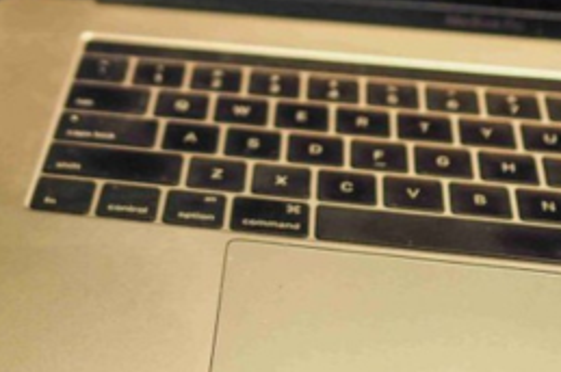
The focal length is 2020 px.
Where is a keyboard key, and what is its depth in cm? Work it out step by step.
Location: (113, 165)
Endpoints: (48, 158), (180, 171)
Apparent size = √((180 - 48)² + (171 - 158)²) = 133 px
Real size ≈ 3.9 cm
Depth = focal length · real size / apparent size = 2020 · 3.9 / 133 = 59.2 cm
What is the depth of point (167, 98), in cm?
62.3
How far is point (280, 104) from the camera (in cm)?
62.0
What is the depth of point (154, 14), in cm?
67.1
